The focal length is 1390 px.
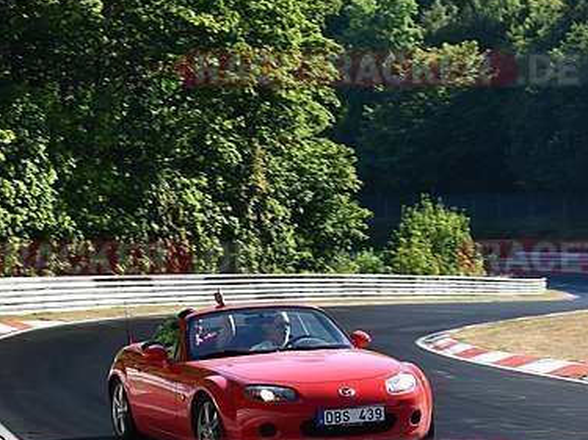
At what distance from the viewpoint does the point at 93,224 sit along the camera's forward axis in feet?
146

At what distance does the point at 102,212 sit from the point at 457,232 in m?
17.9

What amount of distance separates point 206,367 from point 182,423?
541 millimetres

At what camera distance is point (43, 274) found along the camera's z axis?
43.1 metres

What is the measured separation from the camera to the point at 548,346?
22990 millimetres

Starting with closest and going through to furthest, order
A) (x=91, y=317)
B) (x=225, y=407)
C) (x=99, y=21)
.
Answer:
1. (x=225, y=407)
2. (x=91, y=317)
3. (x=99, y=21)

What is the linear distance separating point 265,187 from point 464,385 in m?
35.0

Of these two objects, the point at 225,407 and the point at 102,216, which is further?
the point at 102,216

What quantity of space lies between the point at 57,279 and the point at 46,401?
19.8 m

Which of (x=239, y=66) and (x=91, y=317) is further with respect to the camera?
(x=239, y=66)

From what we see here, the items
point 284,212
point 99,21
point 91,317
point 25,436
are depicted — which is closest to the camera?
point 25,436

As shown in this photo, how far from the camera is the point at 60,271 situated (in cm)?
4325

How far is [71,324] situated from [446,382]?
47.2ft

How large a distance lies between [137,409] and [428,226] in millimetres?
44914

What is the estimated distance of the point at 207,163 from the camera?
49.3 m

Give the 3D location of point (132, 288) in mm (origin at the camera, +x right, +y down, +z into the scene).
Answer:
(-4355, 1871, 37709)

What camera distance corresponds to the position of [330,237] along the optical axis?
5490 centimetres

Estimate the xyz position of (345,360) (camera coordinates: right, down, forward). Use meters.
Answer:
(0.42, 1.14, 11.19)

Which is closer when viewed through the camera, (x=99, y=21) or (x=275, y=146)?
(x=99, y=21)

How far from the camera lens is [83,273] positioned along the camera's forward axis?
44.4 meters

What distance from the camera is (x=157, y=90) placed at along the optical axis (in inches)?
1888

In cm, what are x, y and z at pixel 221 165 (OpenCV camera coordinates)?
(-257, -195, 4998)

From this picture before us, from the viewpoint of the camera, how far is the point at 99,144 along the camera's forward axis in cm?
4486
